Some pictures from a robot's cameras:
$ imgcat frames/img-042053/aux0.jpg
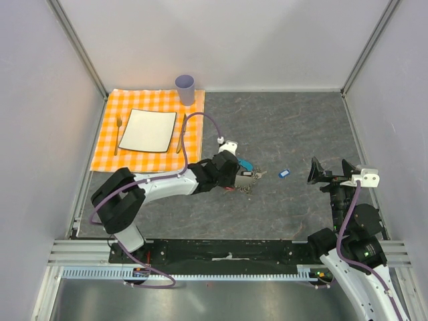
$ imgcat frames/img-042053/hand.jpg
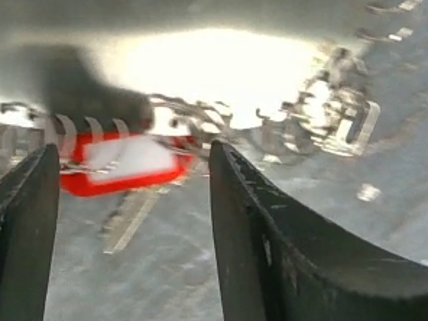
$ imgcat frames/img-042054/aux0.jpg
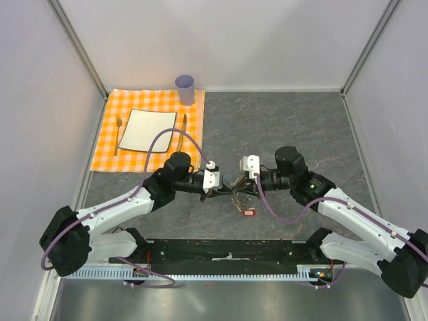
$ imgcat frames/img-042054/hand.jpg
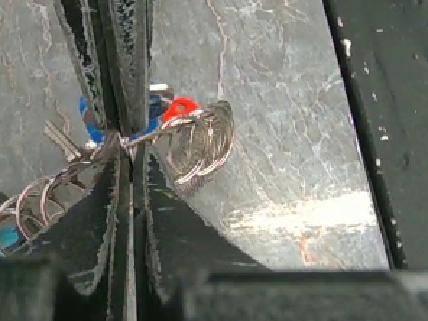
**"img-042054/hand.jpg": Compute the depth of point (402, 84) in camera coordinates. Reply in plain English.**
Approximately 336mm.

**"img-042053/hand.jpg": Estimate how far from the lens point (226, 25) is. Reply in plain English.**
Maybe 194mm.

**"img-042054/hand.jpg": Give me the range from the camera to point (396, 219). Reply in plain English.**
I'd estimate 312mm.

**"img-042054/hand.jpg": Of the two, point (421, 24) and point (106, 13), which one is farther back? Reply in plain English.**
The more distant is point (421, 24).

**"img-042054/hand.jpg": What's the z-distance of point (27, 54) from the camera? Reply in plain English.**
347mm, roughly.

